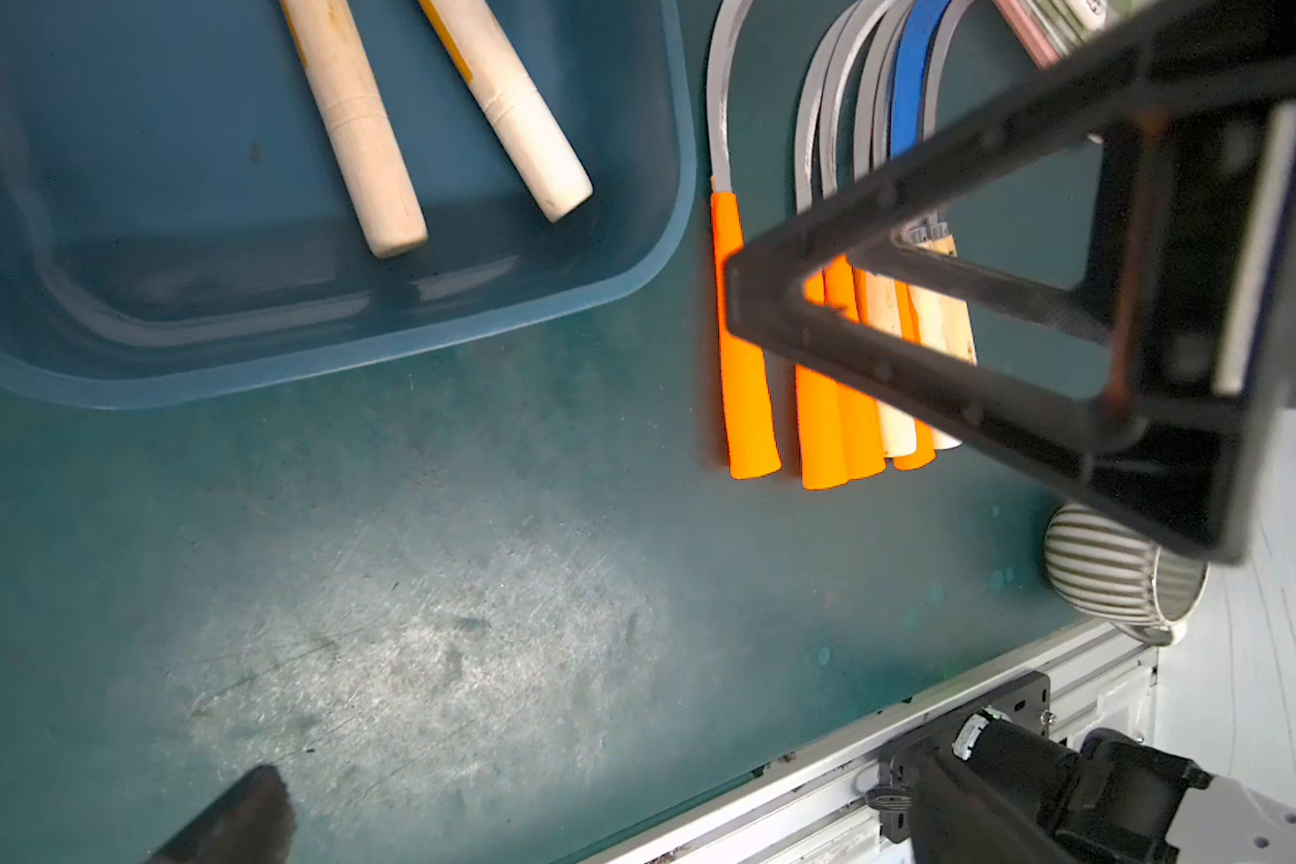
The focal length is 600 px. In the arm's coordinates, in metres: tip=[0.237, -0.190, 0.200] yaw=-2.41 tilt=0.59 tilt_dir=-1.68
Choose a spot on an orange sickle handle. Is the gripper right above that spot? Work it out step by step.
Orange sickle handle: at (749, 421)
Where the gripper would land: (390, 562)
Gap right in the picture: about 0.187 m
Gap up in the picture: about 0.058 m
Picture right, in the arm's axes = (cos(yaw), sin(yaw)) = (cos(-2.41), sin(-2.41)) = (-0.744, -0.668)
Picture up, in the arm's axes = (-sin(yaw), cos(yaw)) = (0.668, -0.744)
Move = gap right * picture right + gap up * picture up = 0.187 * (-0.744, -0.668) + 0.058 * (0.668, -0.744) = (-0.100, -0.168) m
New position = tip + move = (0.237, -0.190) + (-0.100, -0.168) = (0.137, -0.358) m
Length of the move = sqrt((-0.100)^2 + (-0.168)^2) = 0.196 m
Lined up (within 0.02 m)? 0.196 >= 0.02, so no
